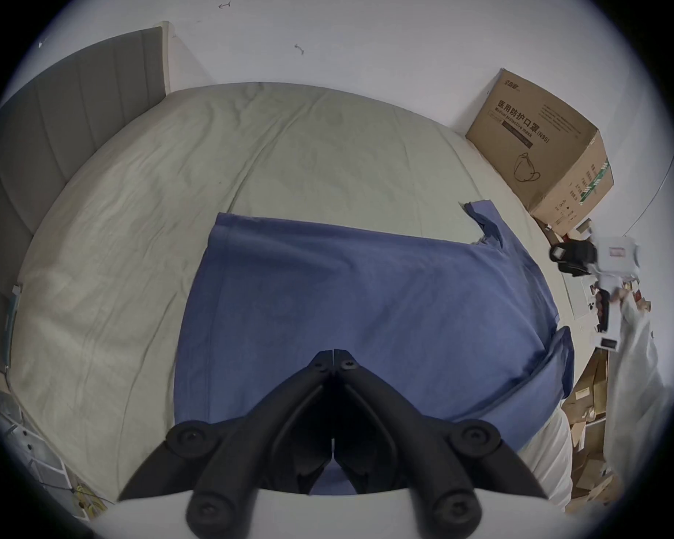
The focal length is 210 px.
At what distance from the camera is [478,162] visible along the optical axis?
61.7 cm

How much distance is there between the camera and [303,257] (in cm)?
21.3

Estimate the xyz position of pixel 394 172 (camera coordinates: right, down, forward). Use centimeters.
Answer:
(10.9, -18.5, 35.9)

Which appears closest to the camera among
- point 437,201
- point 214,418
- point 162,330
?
point 214,418

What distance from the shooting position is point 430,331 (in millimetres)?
210

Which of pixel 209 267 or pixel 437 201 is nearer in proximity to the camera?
pixel 209 267

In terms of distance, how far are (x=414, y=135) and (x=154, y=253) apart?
0.688 metres

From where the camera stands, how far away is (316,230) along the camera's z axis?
23.3 cm

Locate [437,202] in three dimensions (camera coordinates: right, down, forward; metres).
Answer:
(0.187, -0.125, 0.346)

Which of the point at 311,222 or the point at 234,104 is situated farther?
the point at 234,104

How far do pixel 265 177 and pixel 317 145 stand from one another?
14.3 cm

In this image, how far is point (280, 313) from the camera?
181 millimetres

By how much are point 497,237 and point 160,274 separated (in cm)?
54.2

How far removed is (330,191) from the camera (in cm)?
28.2

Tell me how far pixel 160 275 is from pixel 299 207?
0.600 ft

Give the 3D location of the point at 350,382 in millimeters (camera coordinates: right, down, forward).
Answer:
(6, 47, 78)

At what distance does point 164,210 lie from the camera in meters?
0.202

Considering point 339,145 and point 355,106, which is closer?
point 339,145

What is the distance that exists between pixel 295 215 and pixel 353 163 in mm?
172

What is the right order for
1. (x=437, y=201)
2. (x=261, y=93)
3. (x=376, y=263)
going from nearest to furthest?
(x=376, y=263) < (x=437, y=201) < (x=261, y=93)

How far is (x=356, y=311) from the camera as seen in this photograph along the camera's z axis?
0.201m

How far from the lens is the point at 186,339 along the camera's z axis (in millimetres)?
145

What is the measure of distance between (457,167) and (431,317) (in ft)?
1.638
